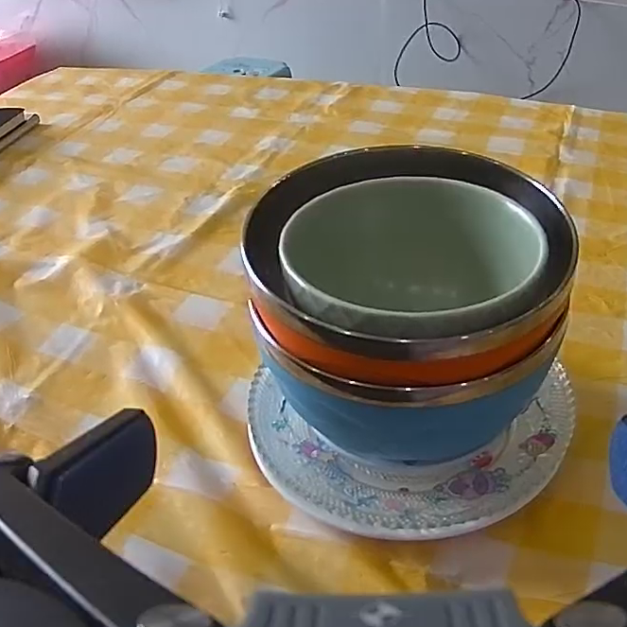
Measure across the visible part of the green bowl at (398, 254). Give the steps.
Physical span ≈ 9.6 cm
Opposite edges: (279, 257), (546, 257)
Span in pixels = 546 - 279 = 267 px
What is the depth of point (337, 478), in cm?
28.4
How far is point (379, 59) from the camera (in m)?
1.736
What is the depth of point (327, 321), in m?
0.229
